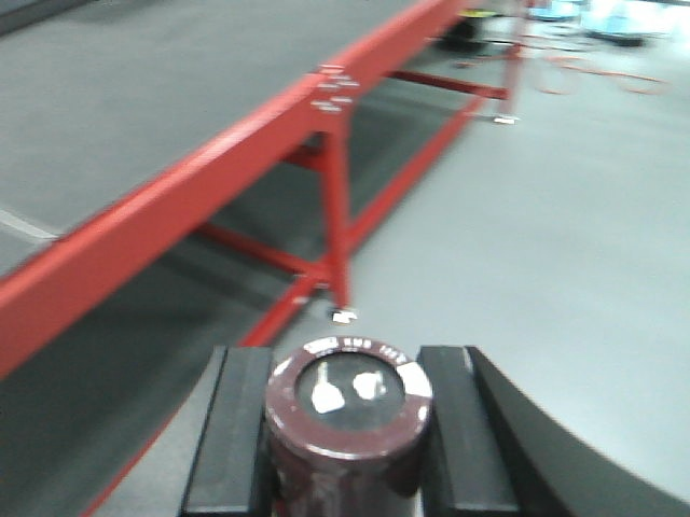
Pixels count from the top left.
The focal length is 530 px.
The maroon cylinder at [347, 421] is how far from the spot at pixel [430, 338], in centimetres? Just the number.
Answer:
142.0
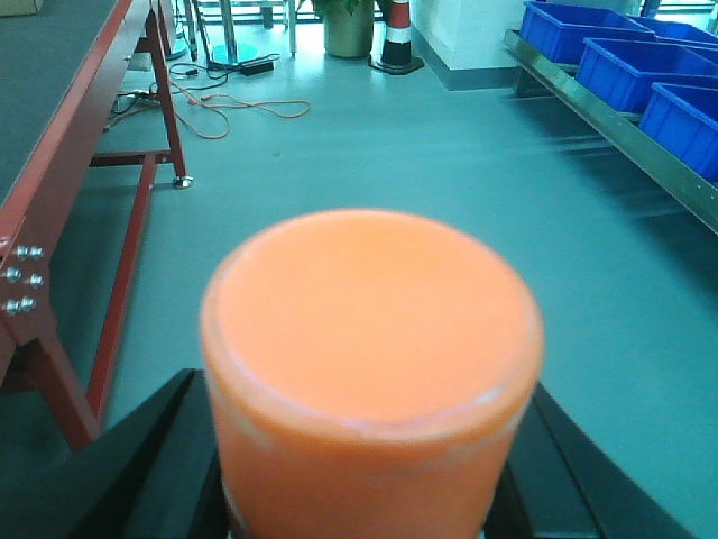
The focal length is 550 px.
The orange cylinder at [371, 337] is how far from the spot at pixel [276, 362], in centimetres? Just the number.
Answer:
1.4
